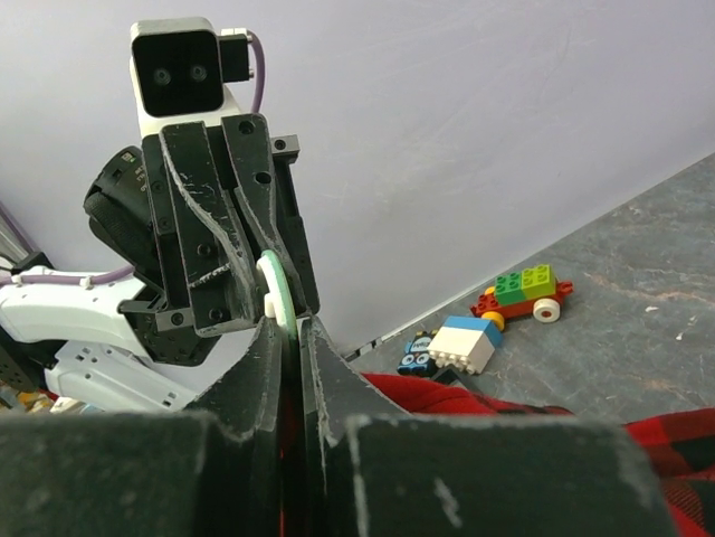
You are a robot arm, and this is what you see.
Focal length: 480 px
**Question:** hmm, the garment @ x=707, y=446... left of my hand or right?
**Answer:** right

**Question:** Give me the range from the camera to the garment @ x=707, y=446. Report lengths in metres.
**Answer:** 0.337

